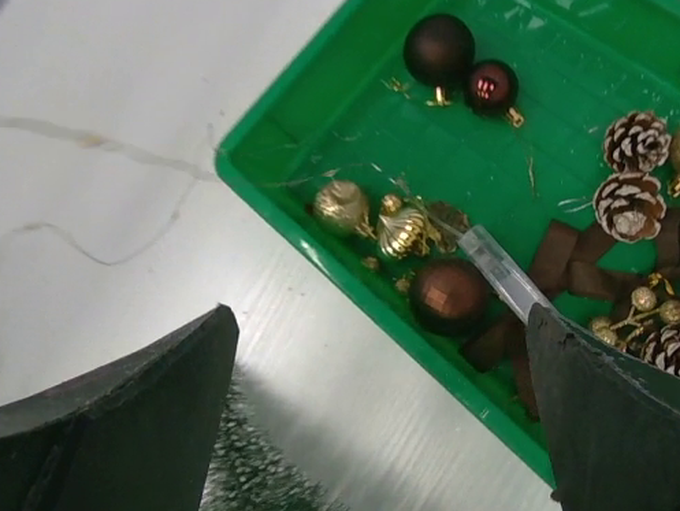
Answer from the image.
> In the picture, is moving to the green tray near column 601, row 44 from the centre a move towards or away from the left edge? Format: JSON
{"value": "away from"}
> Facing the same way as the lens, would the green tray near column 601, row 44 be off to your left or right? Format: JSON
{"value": "right"}
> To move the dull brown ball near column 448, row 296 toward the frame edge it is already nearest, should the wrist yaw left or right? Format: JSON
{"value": "left"}
